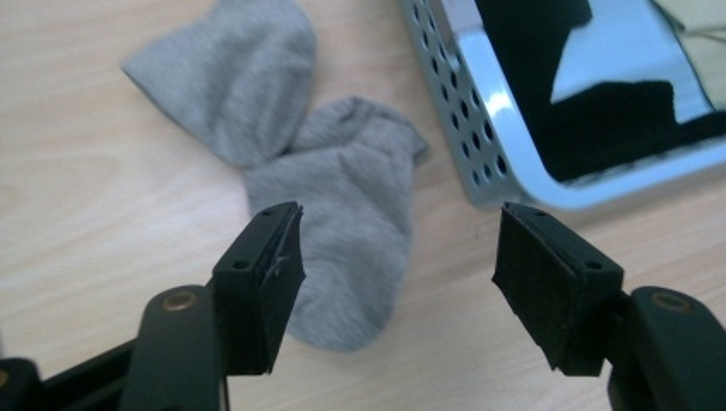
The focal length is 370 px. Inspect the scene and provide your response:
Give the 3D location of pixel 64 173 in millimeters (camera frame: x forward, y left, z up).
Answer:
(185, 151, 16)

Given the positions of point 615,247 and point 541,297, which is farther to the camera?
point 615,247

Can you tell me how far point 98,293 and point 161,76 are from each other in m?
0.113

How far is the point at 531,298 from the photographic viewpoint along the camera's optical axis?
87mm

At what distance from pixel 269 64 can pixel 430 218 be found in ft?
0.380

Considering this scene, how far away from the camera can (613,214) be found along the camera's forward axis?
0.210 metres

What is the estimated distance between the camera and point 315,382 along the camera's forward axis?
0.185m

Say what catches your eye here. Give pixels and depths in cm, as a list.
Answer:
- grey socks [343, 213]: 19.2 cm

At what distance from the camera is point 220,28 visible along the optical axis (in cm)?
19.3

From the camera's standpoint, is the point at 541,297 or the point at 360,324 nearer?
the point at 541,297

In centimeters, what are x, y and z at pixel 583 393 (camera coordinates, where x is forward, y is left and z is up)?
(19.7, -11.8, -10.0)

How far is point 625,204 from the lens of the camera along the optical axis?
21.1 centimetres

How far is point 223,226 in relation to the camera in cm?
19.0

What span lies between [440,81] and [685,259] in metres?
0.176

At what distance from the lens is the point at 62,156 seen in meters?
0.186

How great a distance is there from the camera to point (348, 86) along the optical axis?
20.3 centimetres

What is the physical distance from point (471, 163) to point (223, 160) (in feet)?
0.410

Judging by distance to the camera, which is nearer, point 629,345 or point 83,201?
point 629,345
